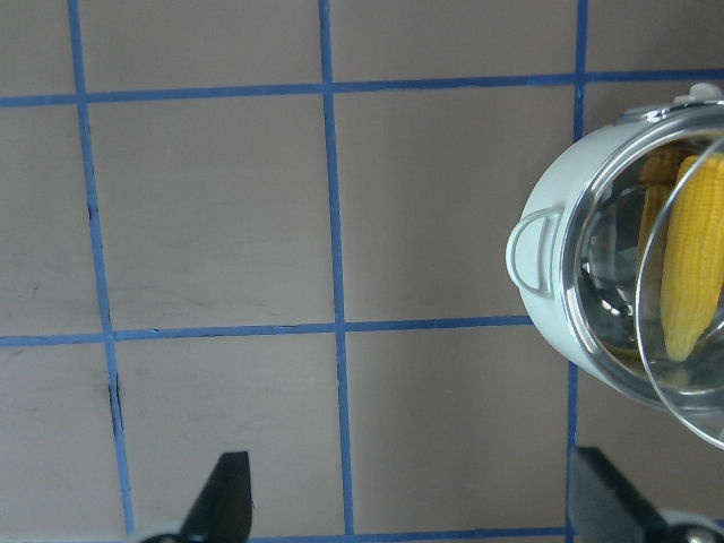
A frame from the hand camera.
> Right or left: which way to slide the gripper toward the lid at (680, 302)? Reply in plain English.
The lid at (680, 302) lies to the gripper's right.
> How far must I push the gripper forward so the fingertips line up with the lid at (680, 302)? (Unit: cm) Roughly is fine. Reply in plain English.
Only counting the approach direction, the lid at (680, 302) is forward of the fingertip plane by 29 cm.
